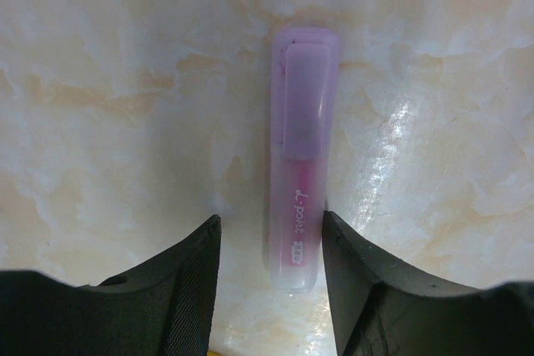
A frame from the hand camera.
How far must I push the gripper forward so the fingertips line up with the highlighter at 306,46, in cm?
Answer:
2.8 centimetres.
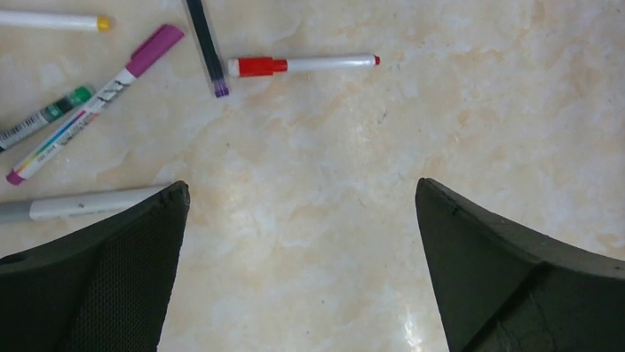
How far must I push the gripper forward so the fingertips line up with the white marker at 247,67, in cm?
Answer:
12.1 centimetres.
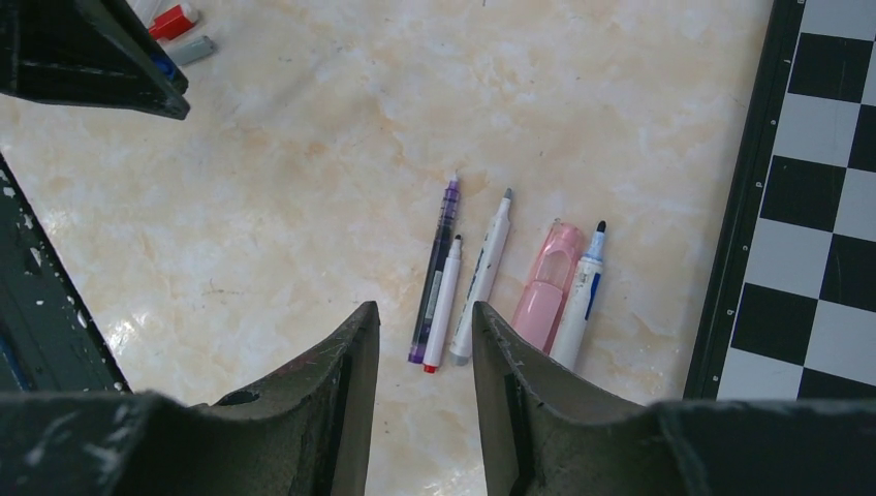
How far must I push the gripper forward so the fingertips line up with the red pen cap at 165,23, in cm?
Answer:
26.0 centimetres.
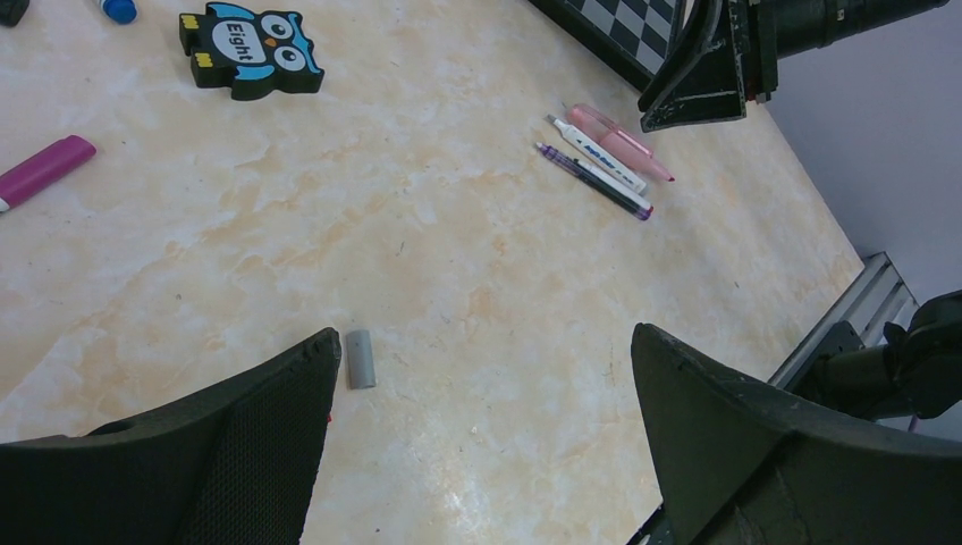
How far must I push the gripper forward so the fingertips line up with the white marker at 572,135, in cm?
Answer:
27.5 centimetres.
